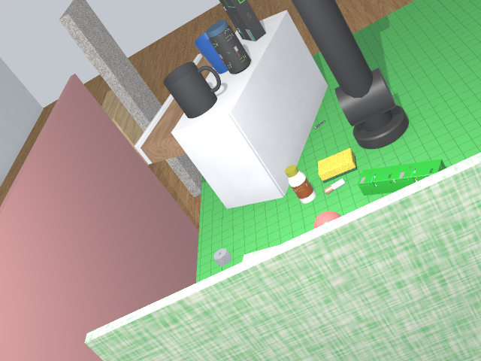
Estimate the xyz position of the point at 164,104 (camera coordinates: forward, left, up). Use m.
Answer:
(1.711, 0.213, 0.213)

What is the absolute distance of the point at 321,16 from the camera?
126.5cm

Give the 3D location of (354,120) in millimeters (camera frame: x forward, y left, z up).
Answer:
(1431, -269, 141)

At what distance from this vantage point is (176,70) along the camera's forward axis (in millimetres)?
1495

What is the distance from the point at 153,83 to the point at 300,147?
136.33 inches

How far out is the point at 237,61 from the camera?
1522mm

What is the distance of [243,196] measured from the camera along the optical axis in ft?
5.115

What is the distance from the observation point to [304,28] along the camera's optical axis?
160.40 inches

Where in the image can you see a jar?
(228, 47)

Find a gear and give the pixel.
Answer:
[222, 256]

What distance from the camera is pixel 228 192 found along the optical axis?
61.73 inches

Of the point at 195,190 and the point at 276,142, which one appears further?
the point at 195,190

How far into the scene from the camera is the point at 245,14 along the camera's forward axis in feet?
5.327

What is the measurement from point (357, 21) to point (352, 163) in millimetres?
2498

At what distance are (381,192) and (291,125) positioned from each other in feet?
1.243

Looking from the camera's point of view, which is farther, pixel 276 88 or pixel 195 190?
pixel 195 190

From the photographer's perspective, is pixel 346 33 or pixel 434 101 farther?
pixel 434 101

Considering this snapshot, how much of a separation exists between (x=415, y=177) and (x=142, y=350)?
0.648 metres

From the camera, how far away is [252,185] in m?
1.519
